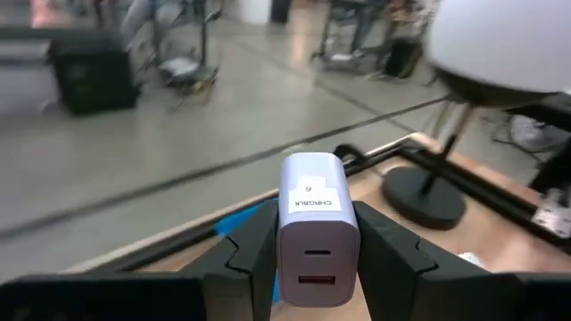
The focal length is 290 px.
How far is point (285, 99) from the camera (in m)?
3.056
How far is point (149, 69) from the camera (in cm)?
293.4
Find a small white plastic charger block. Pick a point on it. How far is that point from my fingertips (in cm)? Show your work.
Where the fingertips would meet: pixel (314, 213), depth ~ 11.0 cm
Small white plastic charger block: pixel (310, 227), depth ~ 8.6 cm
Forward = object depth - fingertip depth = 8.6 - 11.0 = -2.4 cm
Right of the fingertips ~ -0.3 cm
Down from the fingertips ~ 0.0 cm
Total distance = sqrt(forward**2 + right**2 + down**2) = sqrt((-2.4)**2 + (-0.3)**2 + 0.0**2) = 2.4 cm
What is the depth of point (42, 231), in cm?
127.2
